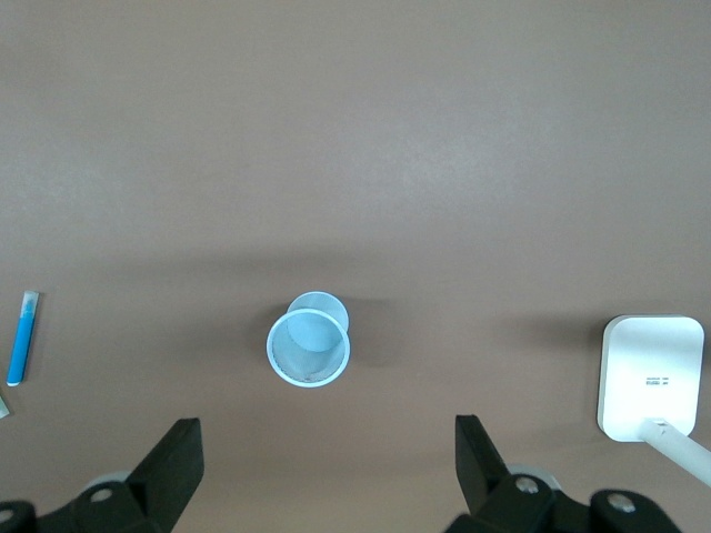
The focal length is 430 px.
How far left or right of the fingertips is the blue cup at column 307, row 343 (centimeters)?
I'd say 5.2 centimeters to the left.

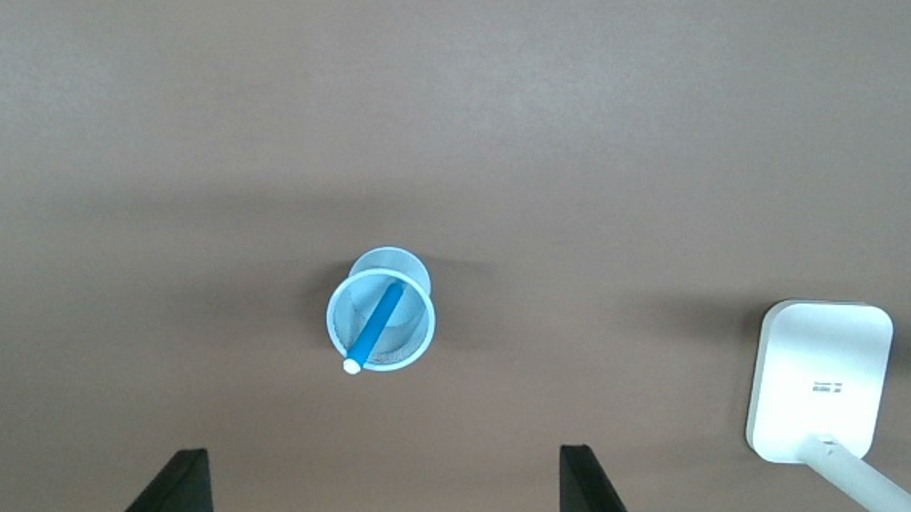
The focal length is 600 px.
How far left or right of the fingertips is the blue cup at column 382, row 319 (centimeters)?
I'd say 2.3 centimeters to the left.

